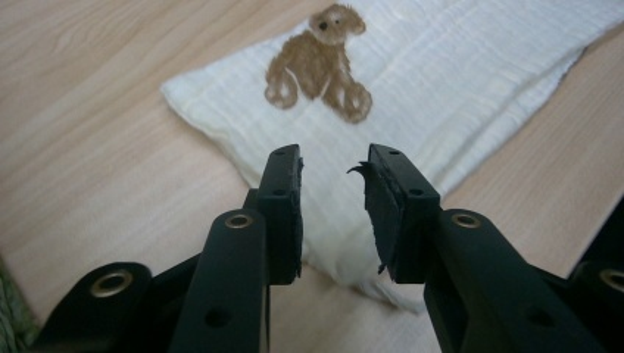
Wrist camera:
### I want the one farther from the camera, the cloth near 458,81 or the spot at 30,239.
The cloth near 458,81.

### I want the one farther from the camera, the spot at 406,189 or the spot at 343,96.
The spot at 343,96.

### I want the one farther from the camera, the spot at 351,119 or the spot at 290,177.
The spot at 351,119.

